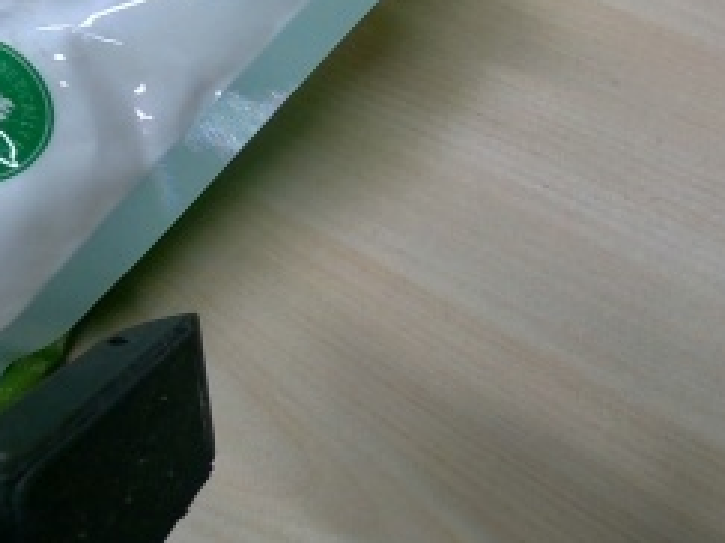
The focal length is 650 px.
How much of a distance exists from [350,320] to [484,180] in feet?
0.143

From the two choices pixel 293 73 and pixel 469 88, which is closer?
pixel 293 73

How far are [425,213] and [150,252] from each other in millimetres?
66

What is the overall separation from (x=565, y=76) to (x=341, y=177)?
0.058 meters

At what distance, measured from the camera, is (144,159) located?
13.2 centimetres

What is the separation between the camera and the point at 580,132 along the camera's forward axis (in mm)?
143

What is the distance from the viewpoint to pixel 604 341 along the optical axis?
0.420ft

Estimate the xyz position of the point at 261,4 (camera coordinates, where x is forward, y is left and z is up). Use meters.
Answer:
(0.131, 0.019, 0.051)

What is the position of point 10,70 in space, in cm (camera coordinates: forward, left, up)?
(12.7, 6.1, 3.5)

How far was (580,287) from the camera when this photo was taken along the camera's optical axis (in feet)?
0.435

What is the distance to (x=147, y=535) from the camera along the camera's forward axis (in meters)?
0.077

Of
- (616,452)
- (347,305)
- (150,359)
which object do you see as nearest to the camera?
(150,359)

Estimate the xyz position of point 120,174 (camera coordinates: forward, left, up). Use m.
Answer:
(0.132, 0.045, 0.018)

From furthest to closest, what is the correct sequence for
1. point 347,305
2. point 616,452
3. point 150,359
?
point 347,305 → point 616,452 → point 150,359

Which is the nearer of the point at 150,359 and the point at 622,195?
the point at 150,359

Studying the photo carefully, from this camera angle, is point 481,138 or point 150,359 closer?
point 150,359

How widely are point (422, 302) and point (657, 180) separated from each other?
58 millimetres

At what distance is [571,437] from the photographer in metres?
0.125

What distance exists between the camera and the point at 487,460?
0.420 ft

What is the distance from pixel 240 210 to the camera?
0.161 metres

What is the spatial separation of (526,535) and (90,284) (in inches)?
3.91

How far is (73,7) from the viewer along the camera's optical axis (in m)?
0.132

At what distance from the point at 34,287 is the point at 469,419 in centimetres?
8.8
